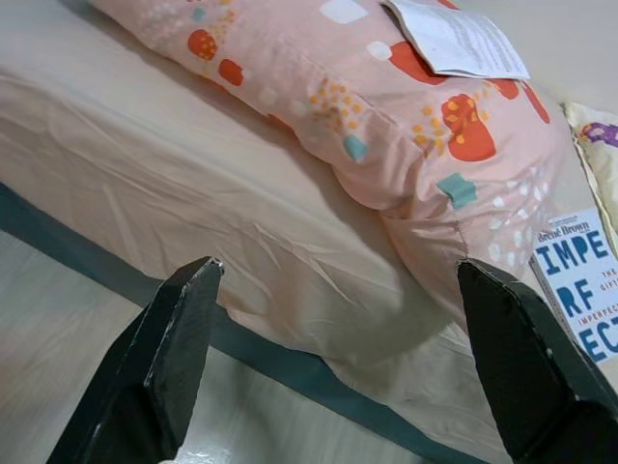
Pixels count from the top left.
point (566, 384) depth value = 6.5 cm
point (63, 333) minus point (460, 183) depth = 30.8 cm
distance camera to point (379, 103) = 38.7 cm
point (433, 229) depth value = 37.7 cm
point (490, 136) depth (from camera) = 40.2 cm
